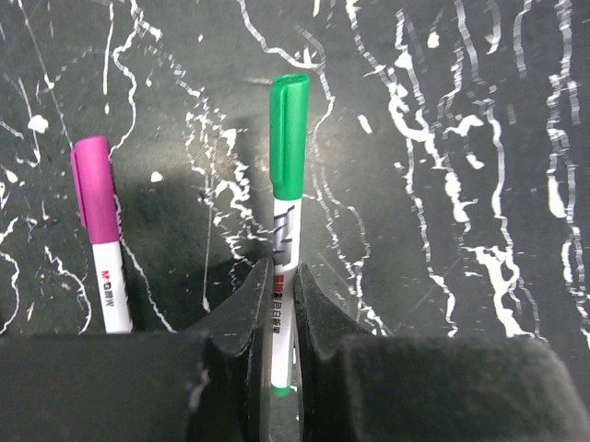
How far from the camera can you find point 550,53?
207 mm

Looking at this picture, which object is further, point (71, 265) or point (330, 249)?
point (330, 249)

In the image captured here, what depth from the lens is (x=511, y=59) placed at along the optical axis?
0.200 metres

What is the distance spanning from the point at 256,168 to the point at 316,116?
0.038 m

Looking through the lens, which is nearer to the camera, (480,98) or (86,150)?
(86,150)

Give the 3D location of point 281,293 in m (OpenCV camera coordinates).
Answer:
(-0.003, 0.028, 0.146)

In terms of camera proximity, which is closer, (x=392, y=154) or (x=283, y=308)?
(x=283, y=308)

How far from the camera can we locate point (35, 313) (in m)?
0.147

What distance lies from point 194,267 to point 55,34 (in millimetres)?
109

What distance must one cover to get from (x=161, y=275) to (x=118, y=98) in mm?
77

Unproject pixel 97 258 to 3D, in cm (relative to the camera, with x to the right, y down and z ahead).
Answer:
(-7.6, 1.4, 14.4)

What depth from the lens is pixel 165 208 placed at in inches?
6.20

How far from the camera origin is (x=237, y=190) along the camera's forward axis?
6.50 inches

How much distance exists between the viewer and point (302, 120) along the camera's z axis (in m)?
0.116

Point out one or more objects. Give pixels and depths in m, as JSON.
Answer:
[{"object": "green pen", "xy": [284, 231], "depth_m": 0.132}, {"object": "purple pen", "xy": [109, 277], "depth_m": 0.145}]

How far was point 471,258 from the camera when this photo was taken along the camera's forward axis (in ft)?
0.664

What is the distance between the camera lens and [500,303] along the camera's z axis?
0.210m

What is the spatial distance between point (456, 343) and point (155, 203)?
14.4 centimetres
